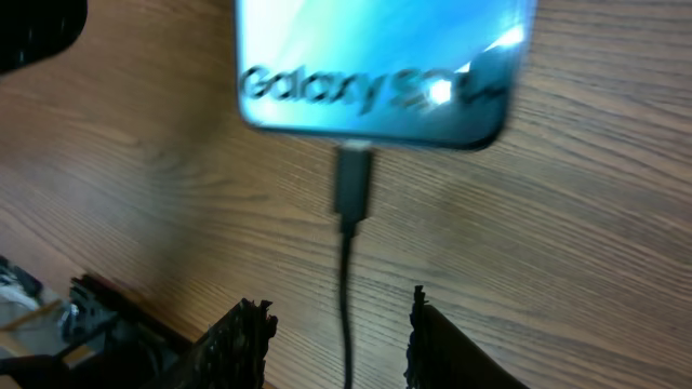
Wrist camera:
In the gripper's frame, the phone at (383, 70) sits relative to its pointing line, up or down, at 6.3 cm up.
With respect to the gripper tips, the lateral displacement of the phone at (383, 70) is 1.0 cm right.
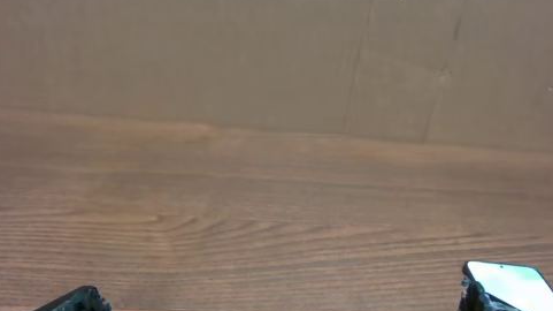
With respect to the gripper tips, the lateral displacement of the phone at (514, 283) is 21.7 cm right.
